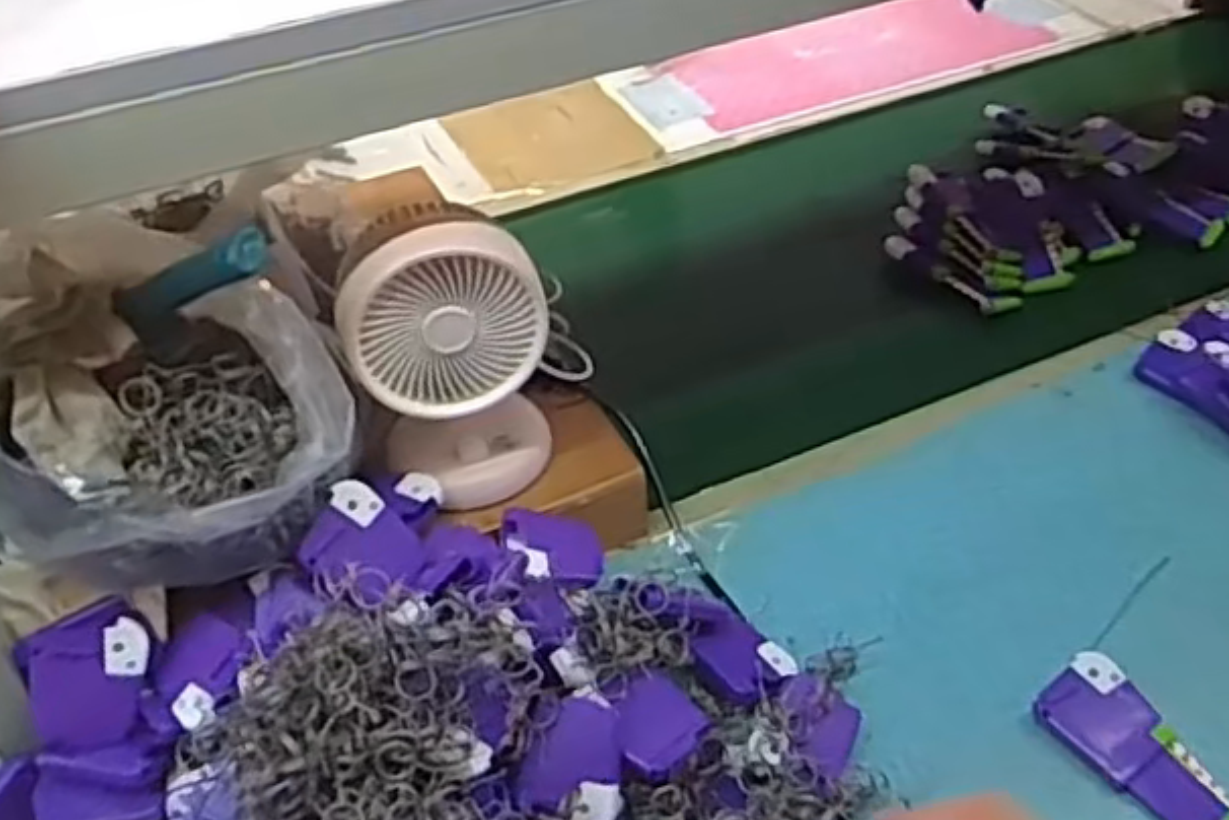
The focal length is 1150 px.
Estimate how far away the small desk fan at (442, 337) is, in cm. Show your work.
Endpoints: (446, 203), (446, 509)
Real size ≈ 17.8 cm
Apparent size = 509 - 203 = 306 px
Depth = focal length × real size / apparent size = 1150 × 17.8 / 306 = 66.9 cm
